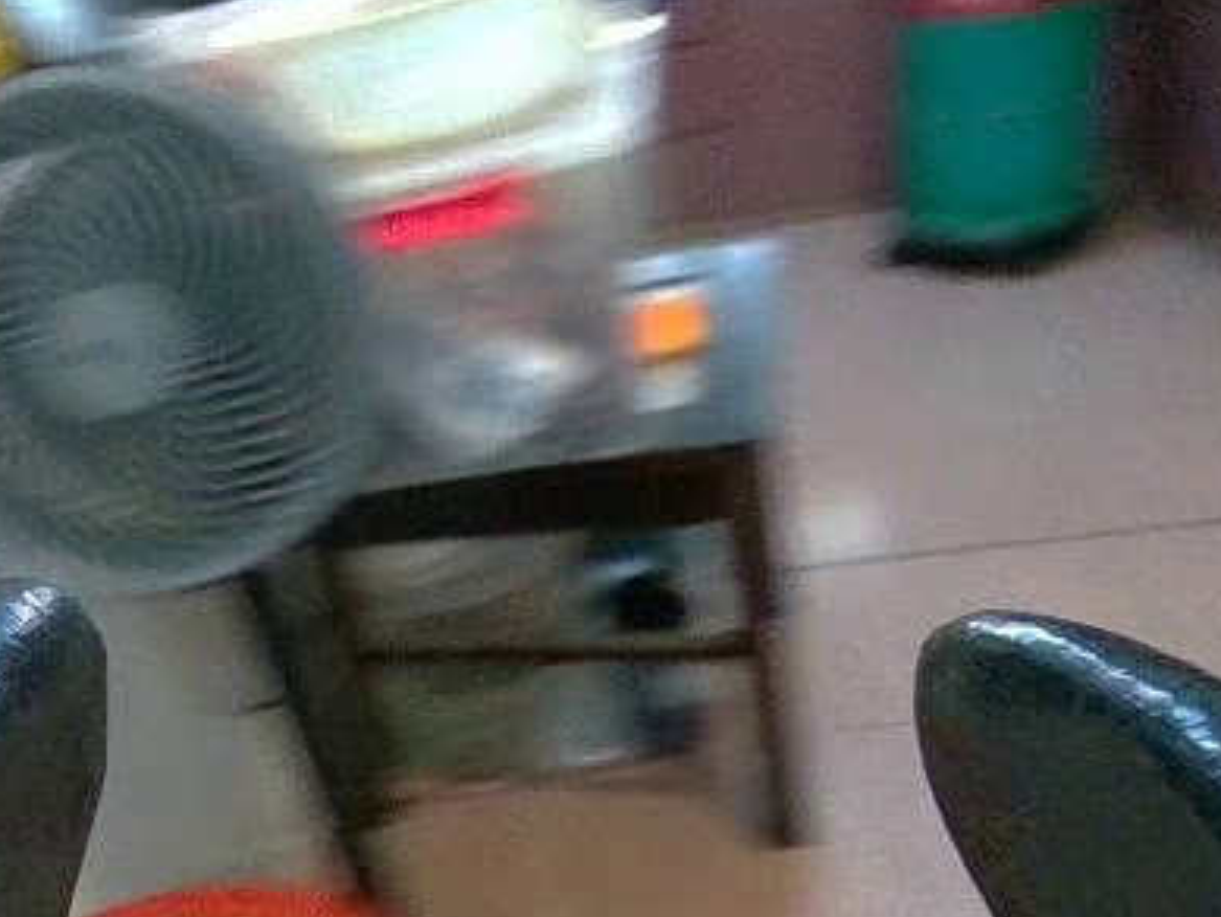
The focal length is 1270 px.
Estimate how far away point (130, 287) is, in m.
0.551
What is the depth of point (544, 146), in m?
0.764
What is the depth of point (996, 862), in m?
0.094
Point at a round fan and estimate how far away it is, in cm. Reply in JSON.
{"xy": [123, 299], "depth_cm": 55.2}
